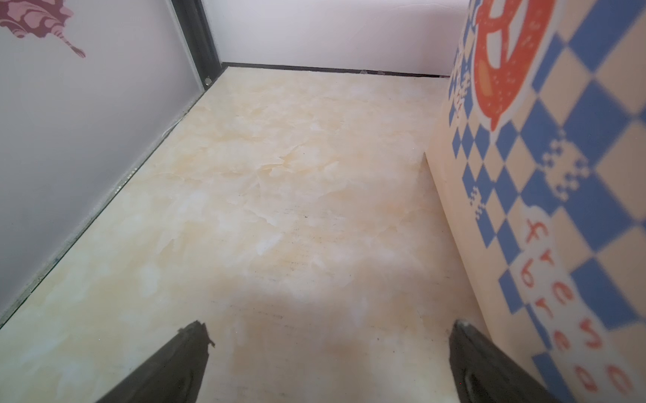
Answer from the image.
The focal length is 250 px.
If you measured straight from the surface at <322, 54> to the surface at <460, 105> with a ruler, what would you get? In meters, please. 0.296 m
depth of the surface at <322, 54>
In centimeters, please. 40.3 cm
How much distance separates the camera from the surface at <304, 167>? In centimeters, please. 25.0 cm
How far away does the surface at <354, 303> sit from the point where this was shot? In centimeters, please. 17.1 cm
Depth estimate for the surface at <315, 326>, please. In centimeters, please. 16.2 cm
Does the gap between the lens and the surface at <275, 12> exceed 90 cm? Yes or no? no
